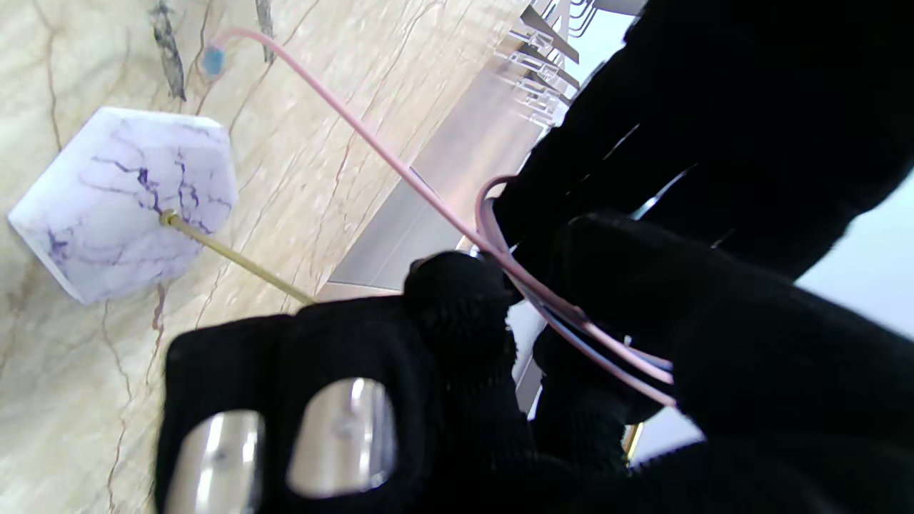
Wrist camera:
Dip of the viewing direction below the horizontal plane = 3 degrees
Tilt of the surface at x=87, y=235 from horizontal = 4 degrees
